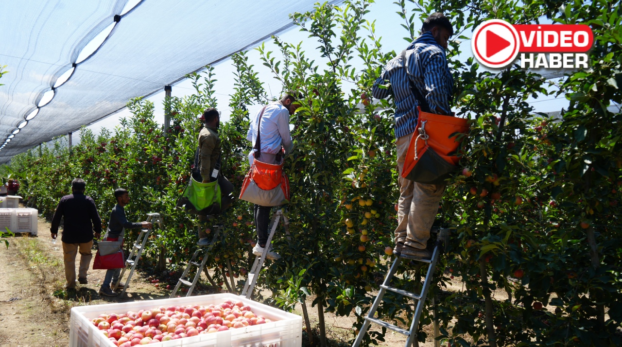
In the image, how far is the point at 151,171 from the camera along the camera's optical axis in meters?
7.65

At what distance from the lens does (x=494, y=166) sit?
262cm

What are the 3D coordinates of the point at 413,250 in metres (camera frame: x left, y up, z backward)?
(-0.70, -0.52, -2.89)

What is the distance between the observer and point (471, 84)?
270cm

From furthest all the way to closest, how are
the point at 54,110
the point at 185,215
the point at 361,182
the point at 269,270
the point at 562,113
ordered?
the point at 54,110 → the point at 185,215 → the point at 269,270 → the point at 361,182 → the point at 562,113

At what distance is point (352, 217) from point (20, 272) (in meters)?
7.23

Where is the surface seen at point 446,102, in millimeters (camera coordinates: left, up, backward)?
(-871, 456, -2713)

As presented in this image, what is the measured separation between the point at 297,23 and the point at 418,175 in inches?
90.5

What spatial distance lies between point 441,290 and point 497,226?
0.65m

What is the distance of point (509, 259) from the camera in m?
2.46

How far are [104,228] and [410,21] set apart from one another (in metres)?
9.23

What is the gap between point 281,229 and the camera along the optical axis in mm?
4305

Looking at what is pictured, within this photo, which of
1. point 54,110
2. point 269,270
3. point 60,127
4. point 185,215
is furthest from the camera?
point 60,127

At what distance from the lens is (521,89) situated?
2541 millimetres

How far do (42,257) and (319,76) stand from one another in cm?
810

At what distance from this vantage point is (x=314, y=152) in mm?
3949

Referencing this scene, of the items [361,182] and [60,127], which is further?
[60,127]

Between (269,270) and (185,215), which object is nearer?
(269,270)

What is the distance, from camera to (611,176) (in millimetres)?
2223

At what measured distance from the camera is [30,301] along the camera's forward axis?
5.97 m

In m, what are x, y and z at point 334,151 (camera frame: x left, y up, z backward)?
(-0.22, 0.21, -3.94)

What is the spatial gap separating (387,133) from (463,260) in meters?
1.15

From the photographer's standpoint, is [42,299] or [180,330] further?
[42,299]
